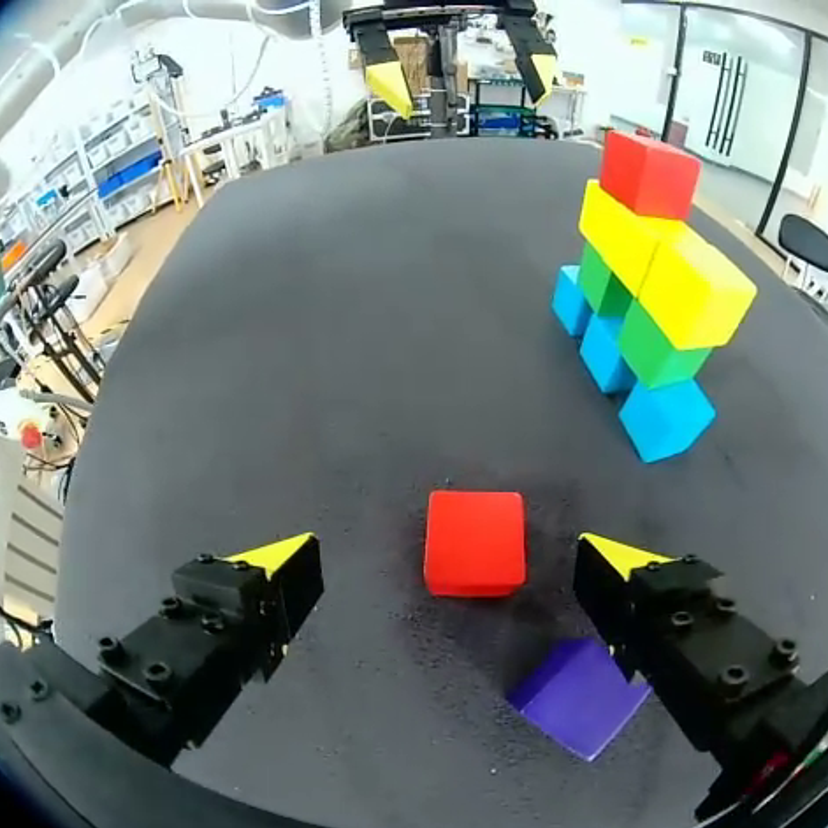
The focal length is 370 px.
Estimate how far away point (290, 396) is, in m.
0.174
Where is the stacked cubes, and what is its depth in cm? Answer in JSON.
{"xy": [644, 299], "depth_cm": 12.8}
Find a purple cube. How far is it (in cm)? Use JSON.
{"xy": [577, 698], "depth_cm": 7.5}
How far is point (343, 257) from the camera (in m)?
0.252
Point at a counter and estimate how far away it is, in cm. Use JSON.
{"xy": [275, 319], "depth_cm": 21.0}
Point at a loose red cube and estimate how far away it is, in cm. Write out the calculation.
Location: (473, 544)
Edge pixels: (424, 543), (526, 543)
Span in the image = 526 - 424 = 102 px
Physical span ≈ 3.0 cm
Distance = focal length * physical span / span in the image = 370 * 3.0 / 102 = 10.9 cm
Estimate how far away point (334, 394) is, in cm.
17.5
